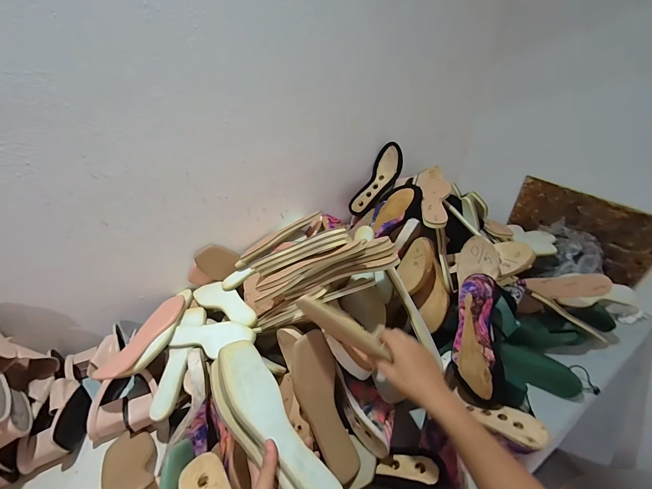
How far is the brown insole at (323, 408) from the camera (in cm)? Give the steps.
Edge pixels: (307, 332), (343, 484)
Physical size ~ 27.0 cm
Size in the image = sqrt((343 - 307)**2 + (484 - 332)**2) = 156 px
Focal length ~ 290 px
Depth = focal length * physical size / size in the image = 290 * 27.0 / 156 = 50.2 cm
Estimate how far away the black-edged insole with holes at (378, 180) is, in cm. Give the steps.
Edge pixels: (399, 146), (356, 217)
Physical size ~ 25.1 cm
Size in the image = sqrt((399 - 356)**2 + (217 - 146)**2) = 83 px
Depth = focal length * physical size / size in the image = 290 * 25.1 / 83 = 87.7 cm
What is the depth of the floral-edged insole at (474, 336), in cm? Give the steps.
Edge pixels: (479, 273), (478, 398)
Physical size ~ 24.5 cm
Size in the image = sqrt((479 - 478)**2 + (398 - 273)**2) = 125 px
Depth = focal length * physical size / size in the image = 290 * 24.5 / 125 = 56.8 cm
